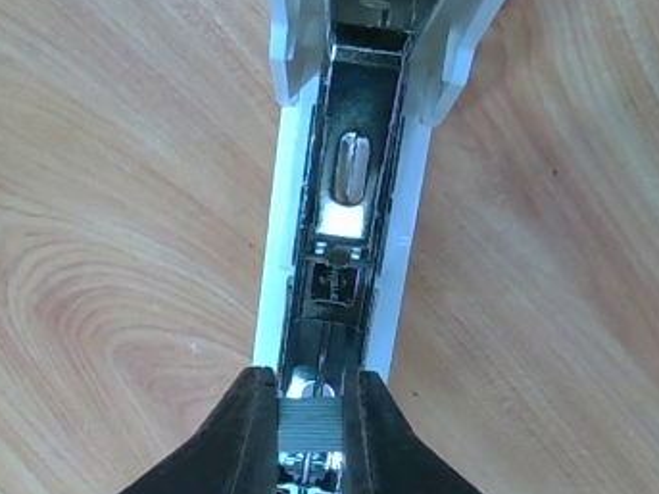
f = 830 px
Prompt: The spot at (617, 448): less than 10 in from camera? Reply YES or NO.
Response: YES

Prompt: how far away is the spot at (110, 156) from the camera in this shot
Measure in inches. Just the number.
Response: 6.9

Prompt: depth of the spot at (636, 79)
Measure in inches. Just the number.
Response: 6.7

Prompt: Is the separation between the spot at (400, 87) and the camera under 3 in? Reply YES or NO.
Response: NO

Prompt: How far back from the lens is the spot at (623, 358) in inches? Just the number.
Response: 7.3

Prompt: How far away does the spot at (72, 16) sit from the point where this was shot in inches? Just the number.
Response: 6.6

